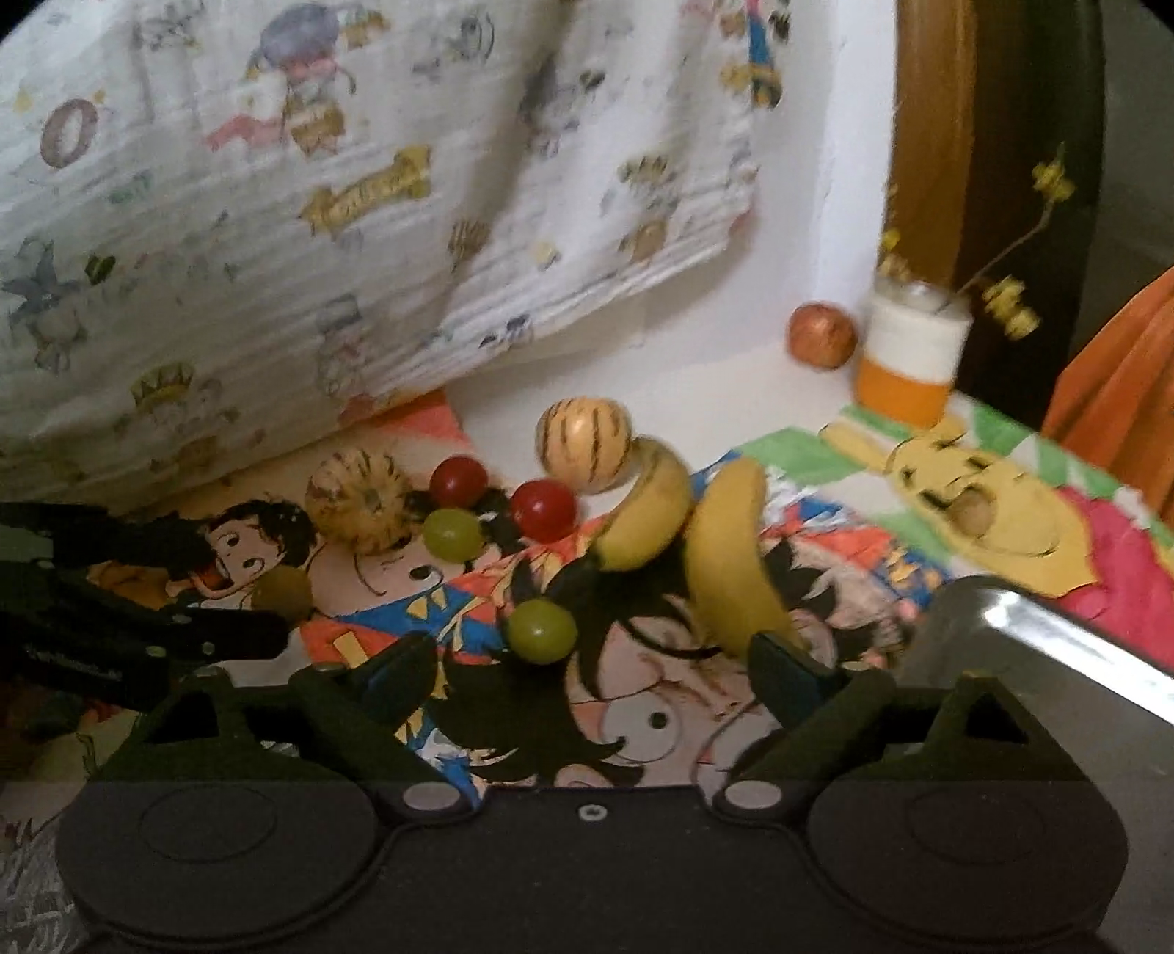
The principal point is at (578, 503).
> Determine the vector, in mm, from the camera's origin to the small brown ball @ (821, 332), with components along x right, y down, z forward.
[199, -151, 434]
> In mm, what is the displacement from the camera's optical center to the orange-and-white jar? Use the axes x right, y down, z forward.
[233, -120, 334]
